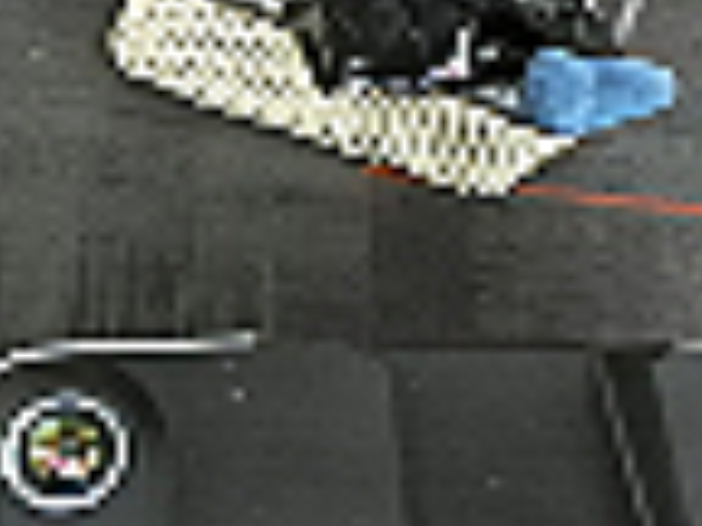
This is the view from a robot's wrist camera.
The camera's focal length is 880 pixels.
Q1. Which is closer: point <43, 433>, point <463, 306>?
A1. point <43, 433>

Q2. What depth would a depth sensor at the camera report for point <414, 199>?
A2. 85.9 cm

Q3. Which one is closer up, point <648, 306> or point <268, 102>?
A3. point <268, 102>

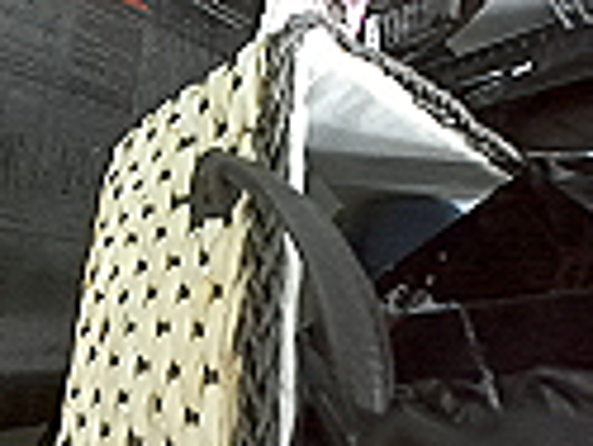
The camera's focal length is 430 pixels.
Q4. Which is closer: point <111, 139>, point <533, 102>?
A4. point <111, 139>

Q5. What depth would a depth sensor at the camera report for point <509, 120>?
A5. 105.8 cm

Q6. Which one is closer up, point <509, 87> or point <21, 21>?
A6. point <21, 21>

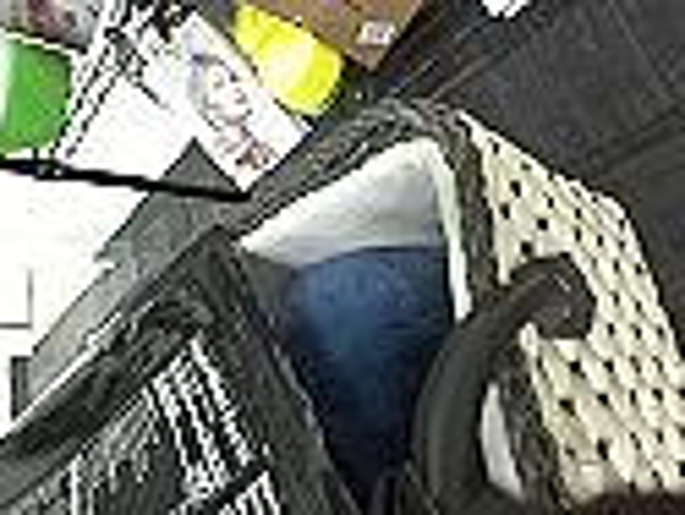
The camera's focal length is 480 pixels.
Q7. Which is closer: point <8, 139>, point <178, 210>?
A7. point <8, 139>

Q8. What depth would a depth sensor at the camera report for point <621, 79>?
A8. 68.8 cm

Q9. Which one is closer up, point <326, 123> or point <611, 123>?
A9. point <611, 123>

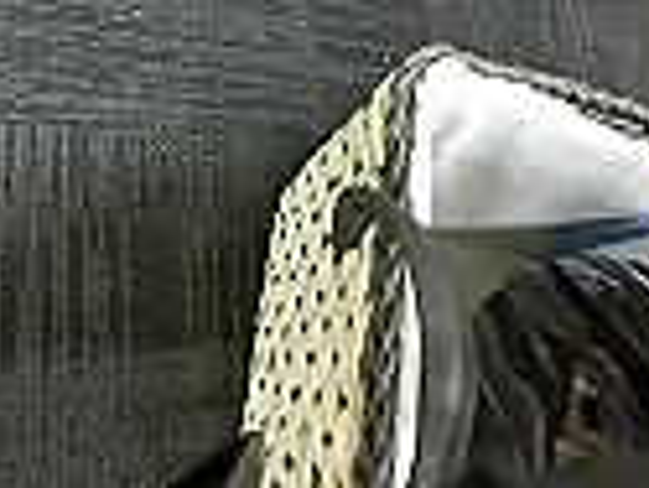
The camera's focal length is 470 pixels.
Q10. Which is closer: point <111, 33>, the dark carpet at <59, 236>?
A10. the dark carpet at <59, 236>

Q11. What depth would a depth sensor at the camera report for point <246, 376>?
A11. 30.9 cm

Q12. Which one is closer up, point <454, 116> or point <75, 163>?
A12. point <454, 116>

